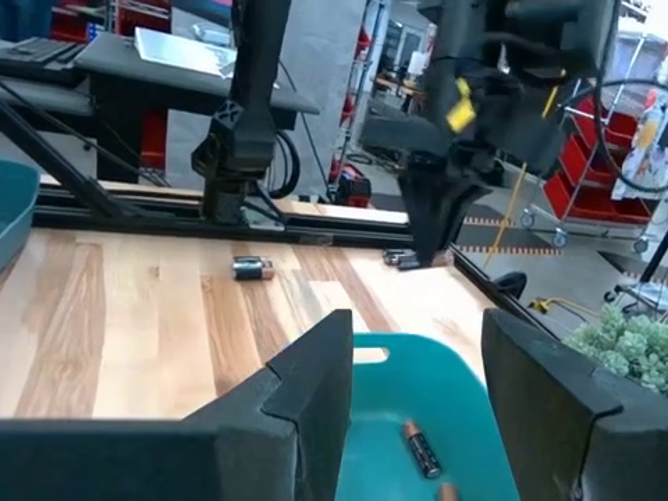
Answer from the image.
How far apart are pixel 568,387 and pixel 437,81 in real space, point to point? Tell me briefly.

Measured in 3D, the distance from pixel 568,387 to pixel 437,81 is 316 millimeters.

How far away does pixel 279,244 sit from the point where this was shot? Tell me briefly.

The z-distance from the camera to pixel 279,244 is 664 millimeters.

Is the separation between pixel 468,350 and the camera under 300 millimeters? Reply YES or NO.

NO

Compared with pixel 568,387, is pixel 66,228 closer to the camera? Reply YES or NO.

NO

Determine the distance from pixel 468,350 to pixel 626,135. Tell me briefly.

The estimated distance from pixel 626,135 to pixel 468,350 is 3708 millimeters.

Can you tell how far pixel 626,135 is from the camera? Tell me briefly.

The distance between the lens and pixel 626,135 is 3361 millimeters.

